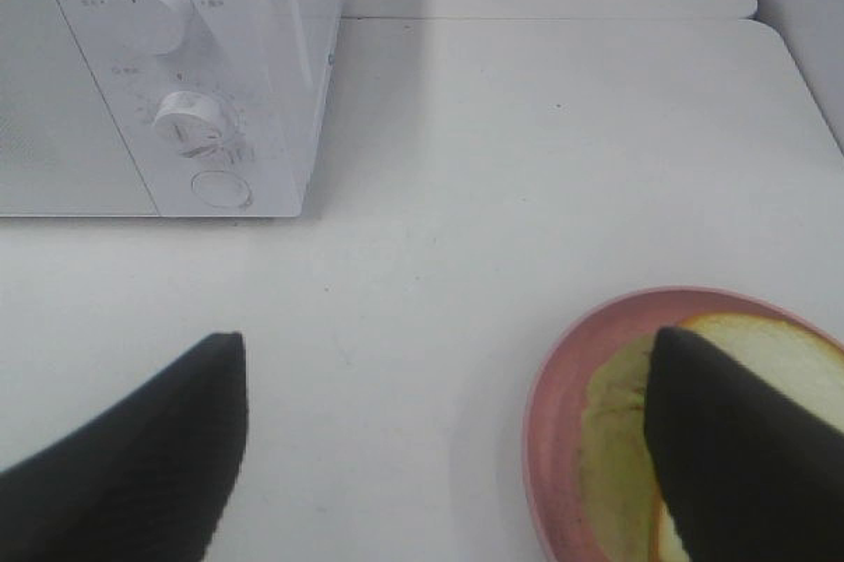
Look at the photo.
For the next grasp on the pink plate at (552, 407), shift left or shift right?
right
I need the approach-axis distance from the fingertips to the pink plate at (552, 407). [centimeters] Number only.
21.3
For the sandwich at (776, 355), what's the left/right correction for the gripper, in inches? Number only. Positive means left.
-6.9
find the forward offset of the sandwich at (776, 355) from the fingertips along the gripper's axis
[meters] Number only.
0.207
